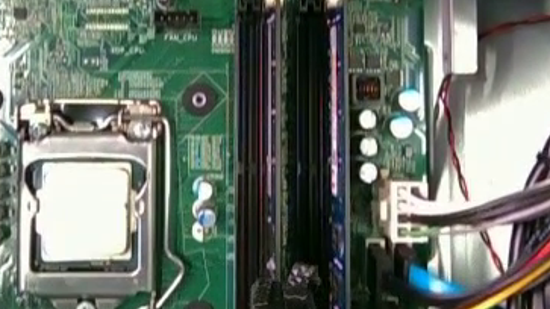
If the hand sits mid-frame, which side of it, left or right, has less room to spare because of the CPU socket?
left
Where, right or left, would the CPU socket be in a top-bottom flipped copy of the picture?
left
